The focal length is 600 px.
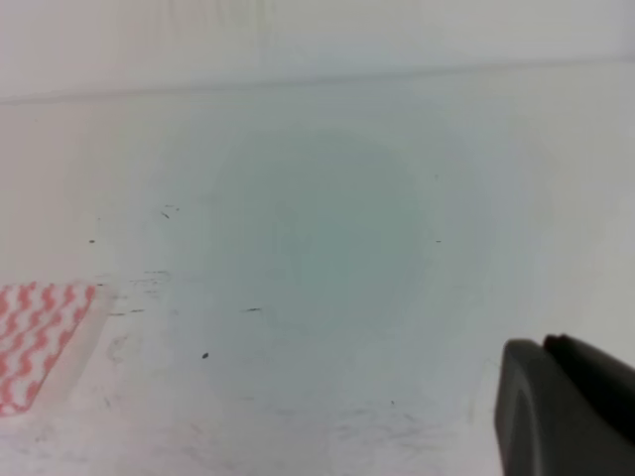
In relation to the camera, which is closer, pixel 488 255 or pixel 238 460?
pixel 238 460

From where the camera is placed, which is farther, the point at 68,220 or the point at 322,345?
the point at 68,220

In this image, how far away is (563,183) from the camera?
0.461m

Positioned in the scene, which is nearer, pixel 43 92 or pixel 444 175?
pixel 444 175

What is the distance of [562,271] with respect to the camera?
37.4cm

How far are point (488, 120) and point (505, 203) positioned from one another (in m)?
0.152

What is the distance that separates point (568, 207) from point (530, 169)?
62 mm

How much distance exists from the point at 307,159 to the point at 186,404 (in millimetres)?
280

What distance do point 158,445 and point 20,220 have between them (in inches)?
10.64

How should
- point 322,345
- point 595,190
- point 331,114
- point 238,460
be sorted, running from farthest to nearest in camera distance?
1. point 331,114
2. point 595,190
3. point 322,345
4. point 238,460

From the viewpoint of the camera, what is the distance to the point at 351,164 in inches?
20.36

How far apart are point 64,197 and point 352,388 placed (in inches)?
12.52

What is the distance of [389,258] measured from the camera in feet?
1.312

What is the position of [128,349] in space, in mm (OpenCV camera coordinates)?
(-102, 54, 347)

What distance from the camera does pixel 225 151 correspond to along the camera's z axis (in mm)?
558

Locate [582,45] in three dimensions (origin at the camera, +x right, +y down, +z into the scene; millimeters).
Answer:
(298, -227, 656)

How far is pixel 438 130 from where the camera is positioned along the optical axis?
557mm

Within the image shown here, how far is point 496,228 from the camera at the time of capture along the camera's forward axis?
1.374ft

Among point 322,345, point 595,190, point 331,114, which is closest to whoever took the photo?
point 322,345

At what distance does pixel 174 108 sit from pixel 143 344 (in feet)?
1.234

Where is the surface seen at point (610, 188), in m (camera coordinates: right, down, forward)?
(0.224, -0.049, 0.449)

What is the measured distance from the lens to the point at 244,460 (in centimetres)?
27.9

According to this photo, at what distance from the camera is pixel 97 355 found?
0.345 meters
